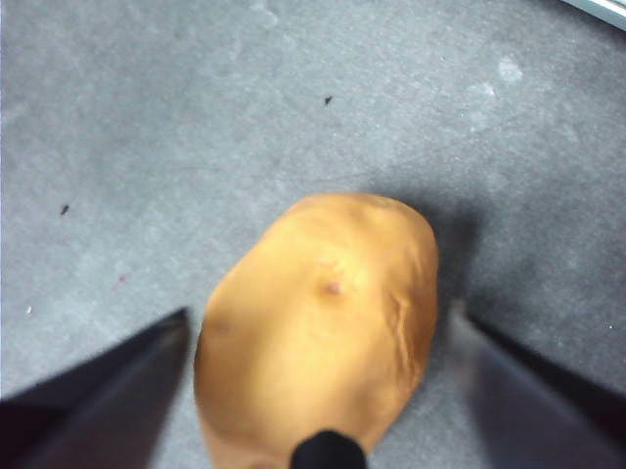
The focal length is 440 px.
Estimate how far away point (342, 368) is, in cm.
10.0
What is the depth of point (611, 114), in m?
0.156
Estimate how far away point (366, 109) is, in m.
0.174
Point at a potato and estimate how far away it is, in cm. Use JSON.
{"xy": [318, 326], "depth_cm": 10.3}
